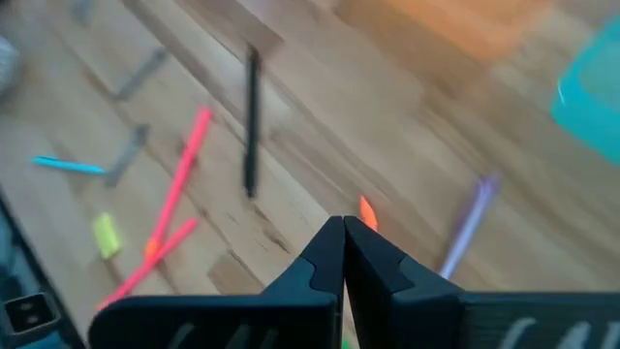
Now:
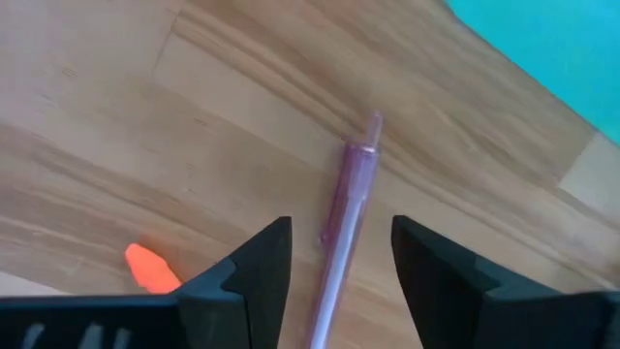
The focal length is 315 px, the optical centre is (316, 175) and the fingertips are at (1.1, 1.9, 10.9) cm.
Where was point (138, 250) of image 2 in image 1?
[363, 200]
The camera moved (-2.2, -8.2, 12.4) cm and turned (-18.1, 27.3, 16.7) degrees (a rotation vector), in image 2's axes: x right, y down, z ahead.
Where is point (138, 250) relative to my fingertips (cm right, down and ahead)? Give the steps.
Match in image 1: (363, 200)
Lens distortion: small
Corrected for the turn = (363, 200) rotated by (18.1, -27.3, -16.7) degrees = (199, 105)
Parallax in y = 105 − 250 = -145 px
Pixels from centre = 105 − 175 = -70 px
Depth = (focal length × move down − pixels from centre × move ahead) / parallax = (315 × (-8.2) − (-70) × 12.4) / (-145) = (-2583 − (-868)) / (-145) = -1715 / (-145) = 11.8 cm
Right of the camera = (x − centre x) × depth / focal length = (138 − 316) × 11.8 / 315 = -6.7 cm
Down from the camera = (y − centre y) × depth / focal length = (250 − 175) × 11.8 / 315 = 2.8 cm
Offset = (right, down, depth) − fingertips = (-6.7, 2.8, 11.8) − (1.1, 1.9, 10.9) = (-7.8, 0.9, 0.9) cm
Between the fingers? no
